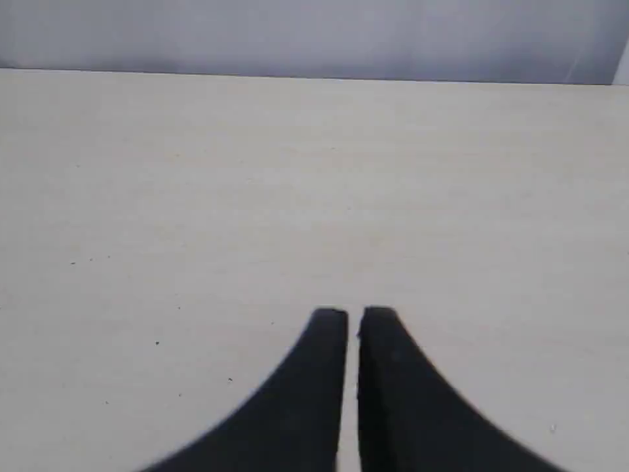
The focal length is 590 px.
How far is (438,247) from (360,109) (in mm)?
238

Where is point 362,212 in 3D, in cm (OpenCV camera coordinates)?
(3.7, -1.8, 44.9)

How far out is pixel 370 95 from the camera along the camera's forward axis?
0.63 metres

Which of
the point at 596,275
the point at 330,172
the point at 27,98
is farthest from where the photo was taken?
the point at 27,98

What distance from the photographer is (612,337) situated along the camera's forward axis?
34.2cm

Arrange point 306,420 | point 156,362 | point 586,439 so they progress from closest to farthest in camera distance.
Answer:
point 306,420
point 586,439
point 156,362

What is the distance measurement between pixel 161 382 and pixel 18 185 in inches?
9.90

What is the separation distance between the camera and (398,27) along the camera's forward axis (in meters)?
0.65

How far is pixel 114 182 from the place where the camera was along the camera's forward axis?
0.48 metres

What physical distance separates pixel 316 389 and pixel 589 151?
0.52 m

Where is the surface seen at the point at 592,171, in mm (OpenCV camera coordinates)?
(241, -56, 498)

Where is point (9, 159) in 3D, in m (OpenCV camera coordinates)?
(-0.258, -0.065, 0.513)

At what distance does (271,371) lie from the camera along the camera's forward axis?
32.5cm

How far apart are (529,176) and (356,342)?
0.43m

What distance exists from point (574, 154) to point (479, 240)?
176mm

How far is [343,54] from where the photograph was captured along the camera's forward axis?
26.39 inches

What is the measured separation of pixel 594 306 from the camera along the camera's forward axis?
0.36 meters

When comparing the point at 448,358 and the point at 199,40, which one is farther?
the point at 199,40

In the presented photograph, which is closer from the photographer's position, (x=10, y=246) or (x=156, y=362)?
(x=156, y=362)

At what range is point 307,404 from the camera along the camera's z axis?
0.08 metres

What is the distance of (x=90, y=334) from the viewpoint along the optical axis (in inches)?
13.71

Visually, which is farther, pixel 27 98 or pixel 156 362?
pixel 27 98

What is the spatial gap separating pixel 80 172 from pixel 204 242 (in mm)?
149
